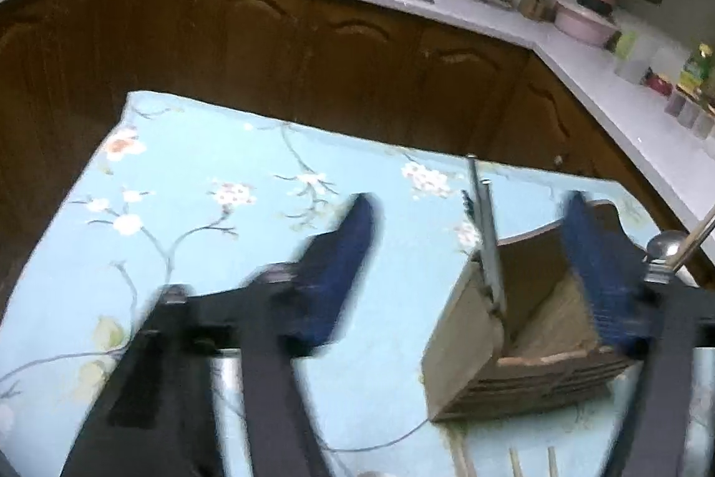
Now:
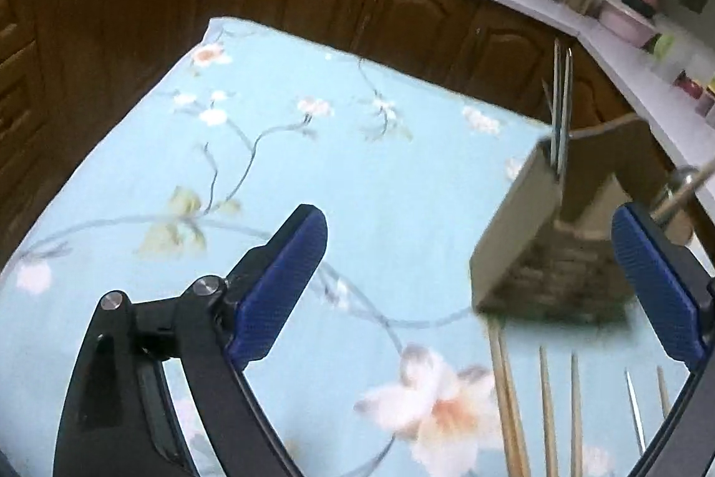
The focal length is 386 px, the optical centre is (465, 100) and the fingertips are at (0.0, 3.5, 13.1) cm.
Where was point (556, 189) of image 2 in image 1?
[494, 324]
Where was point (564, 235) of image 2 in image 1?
[512, 366]
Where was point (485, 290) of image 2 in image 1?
[438, 407]
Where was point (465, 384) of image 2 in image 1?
out of view
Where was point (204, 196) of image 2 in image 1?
[126, 325]
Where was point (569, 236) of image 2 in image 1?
[519, 366]
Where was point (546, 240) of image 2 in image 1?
[492, 374]
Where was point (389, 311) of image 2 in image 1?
[333, 438]
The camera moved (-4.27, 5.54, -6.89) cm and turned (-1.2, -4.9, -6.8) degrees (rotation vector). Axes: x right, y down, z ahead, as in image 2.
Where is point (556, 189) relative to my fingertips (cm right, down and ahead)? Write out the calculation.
Same point in image 1: (494, 324)
Lens distortion: too large to triangulate
Estimated depth ~ 23.7 cm
Right of the camera ~ 5.8 cm
Down from the camera ~ 5.7 cm
Offset = (right, down, depth) - fingertips = (5.8, 5.7, 23.7) - (0.0, 3.5, 13.1) = (5.8, 2.2, 10.6) cm
Would the fingertips close on that exact spot? no
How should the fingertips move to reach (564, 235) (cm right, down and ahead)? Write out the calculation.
Same point in image 1: (512, 366)
Lens distortion: too large to triangulate
Estimated depth ~ 24.2 cm
Right of the camera ~ 6.6 cm
Down from the camera ~ 9.0 cm
Offset = (right, down, depth) - fingertips = (6.6, 9.0, 24.2) - (0.0, 3.5, 13.1) = (6.6, 5.5, 11.1) cm
Would the fingertips close on that exact spot? no
